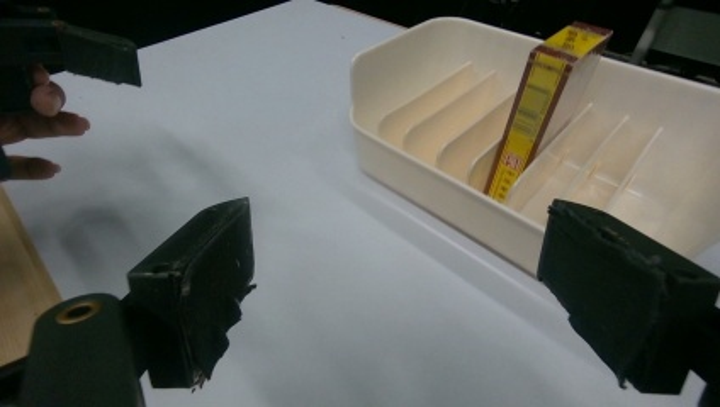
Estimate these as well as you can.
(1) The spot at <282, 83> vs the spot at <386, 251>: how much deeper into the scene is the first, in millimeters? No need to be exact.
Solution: 171 millimetres
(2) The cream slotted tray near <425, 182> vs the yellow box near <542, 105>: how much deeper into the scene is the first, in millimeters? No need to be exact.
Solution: 50 millimetres
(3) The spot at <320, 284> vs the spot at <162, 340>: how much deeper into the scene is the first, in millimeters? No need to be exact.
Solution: 181 millimetres
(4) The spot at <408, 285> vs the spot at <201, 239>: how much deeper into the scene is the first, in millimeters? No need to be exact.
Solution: 172 millimetres
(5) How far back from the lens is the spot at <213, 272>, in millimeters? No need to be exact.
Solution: 69 millimetres
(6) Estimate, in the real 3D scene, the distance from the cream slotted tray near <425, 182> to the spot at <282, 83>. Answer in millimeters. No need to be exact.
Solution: 254 millimetres
